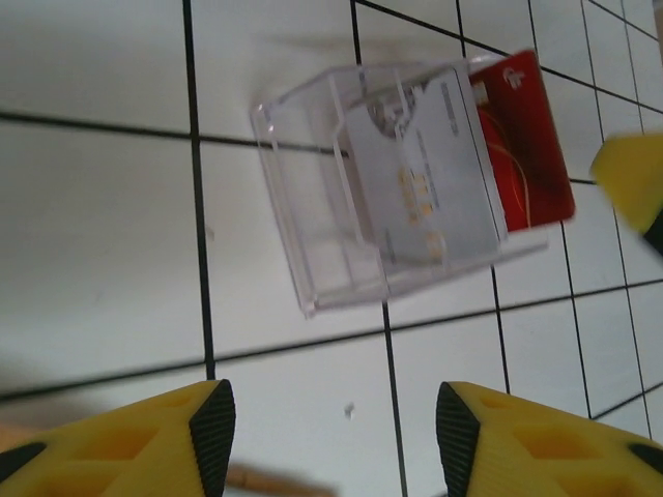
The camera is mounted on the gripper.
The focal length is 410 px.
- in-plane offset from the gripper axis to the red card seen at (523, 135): 9.4 cm right, 3.4 cm up
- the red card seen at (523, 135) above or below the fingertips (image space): above
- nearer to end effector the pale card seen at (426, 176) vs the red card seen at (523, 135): the pale card
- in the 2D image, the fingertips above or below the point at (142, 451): above
